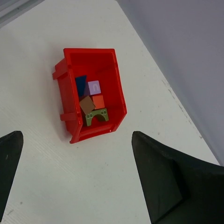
1. What side-to-side motion aligns the claw with the olive-green arch at 96,116?
1) 0.035 metres right 2) 0.035 metres left
1) 0.035 metres right
2. What side-to-side motion aligns the claw with the brown block at 87,104? Report lengths in m.
0.012 metres right
3. What side-to-side motion aligns the claw with the lilac block at 94,87?
1) 0.030 metres right 2) 0.030 metres left
1) 0.030 metres right
4. What side-to-side motion aligns the claw with the orange-red block at 98,101?
1) 0.039 metres right 2) 0.039 metres left
1) 0.039 metres right
5. What side-to-side motion aligns the claw with the red plastic bin at 110,70?
1) 0.067 metres right 2) 0.067 metres left
1) 0.067 metres right
6. From the fingertips, how far forward (along the gripper axis) is the red plastic bin at 110,70?
1) 0.264 metres 2) 0.580 metres
1) 0.264 metres
